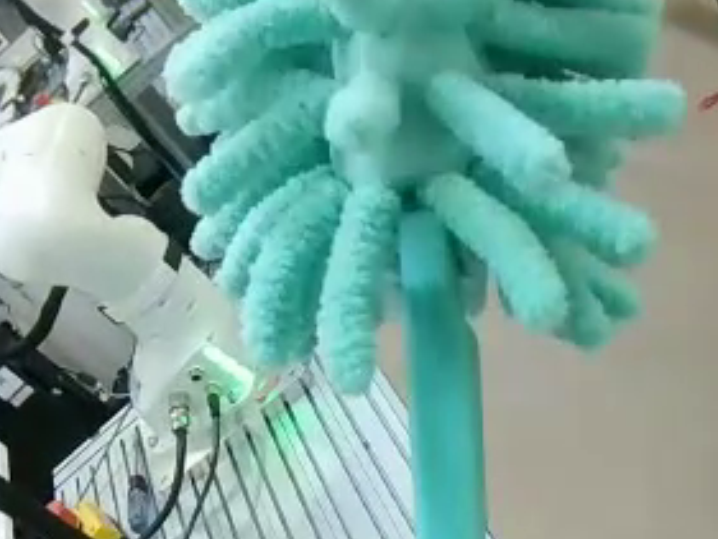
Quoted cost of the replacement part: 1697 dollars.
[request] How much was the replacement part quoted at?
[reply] It was quoted at 1697 dollars.
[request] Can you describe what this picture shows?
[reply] A fluffy item with a flat handle fills much of the view, with a white robot arm on a slatted metal surface and a cluttered work area behind it.
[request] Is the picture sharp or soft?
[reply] It is rather soft and low in detail, especially in the background.
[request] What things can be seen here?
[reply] There is a teal duster, a white robot arm with black cables, a slatted metal surface, and some small red and yellow items.
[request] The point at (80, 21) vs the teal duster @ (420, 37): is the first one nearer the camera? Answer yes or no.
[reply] No
